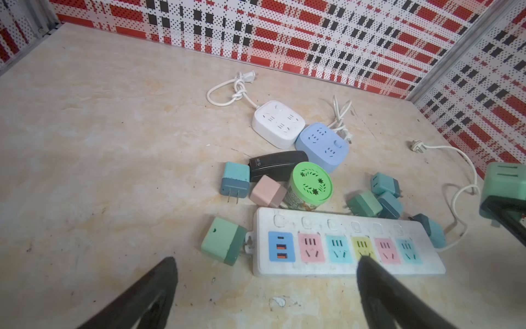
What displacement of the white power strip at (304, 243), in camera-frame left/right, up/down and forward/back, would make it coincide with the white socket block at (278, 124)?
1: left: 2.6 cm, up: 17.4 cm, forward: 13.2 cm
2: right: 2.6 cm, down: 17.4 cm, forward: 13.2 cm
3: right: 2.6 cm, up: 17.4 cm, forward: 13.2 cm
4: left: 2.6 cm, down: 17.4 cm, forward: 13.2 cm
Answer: 1
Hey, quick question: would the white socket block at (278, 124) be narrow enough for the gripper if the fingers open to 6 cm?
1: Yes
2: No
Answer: 2
